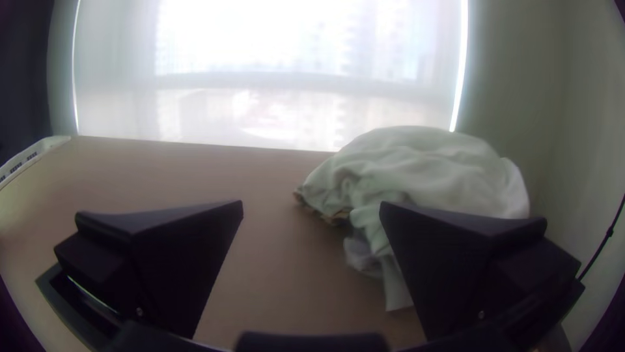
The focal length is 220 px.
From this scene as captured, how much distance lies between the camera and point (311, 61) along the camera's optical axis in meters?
0.70

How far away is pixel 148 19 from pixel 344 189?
100.1 cm

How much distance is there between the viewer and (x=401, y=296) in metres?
0.18

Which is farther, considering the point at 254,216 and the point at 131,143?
the point at 131,143

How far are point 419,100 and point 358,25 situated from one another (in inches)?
13.25

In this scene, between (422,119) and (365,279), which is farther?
(422,119)

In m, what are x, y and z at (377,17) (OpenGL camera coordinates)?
(0.213, 0.438, -0.632)

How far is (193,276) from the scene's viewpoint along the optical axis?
6.1cm

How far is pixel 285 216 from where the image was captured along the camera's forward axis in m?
0.32

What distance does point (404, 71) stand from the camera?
0.69 metres

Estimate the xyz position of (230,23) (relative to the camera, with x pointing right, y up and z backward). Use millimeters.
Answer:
(-288, 441, -654)

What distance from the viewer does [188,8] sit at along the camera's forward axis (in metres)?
0.62

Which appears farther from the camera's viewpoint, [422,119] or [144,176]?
[422,119]

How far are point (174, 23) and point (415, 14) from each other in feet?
2.92

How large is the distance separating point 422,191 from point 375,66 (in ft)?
2.01

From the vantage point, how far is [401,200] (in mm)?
187

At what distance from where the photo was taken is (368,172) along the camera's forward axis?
217 mm

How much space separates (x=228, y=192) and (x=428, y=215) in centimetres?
35.0

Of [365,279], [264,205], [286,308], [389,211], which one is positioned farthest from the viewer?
[264,205]

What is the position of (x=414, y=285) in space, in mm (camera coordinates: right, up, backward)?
(41, -55, -71)

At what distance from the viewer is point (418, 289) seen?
0.221ft

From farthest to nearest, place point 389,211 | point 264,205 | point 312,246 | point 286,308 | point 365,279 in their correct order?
point 264,205 → point 312,246 → point 365,279 → point 286,308 → point 389,211

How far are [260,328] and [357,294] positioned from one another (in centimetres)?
10.5
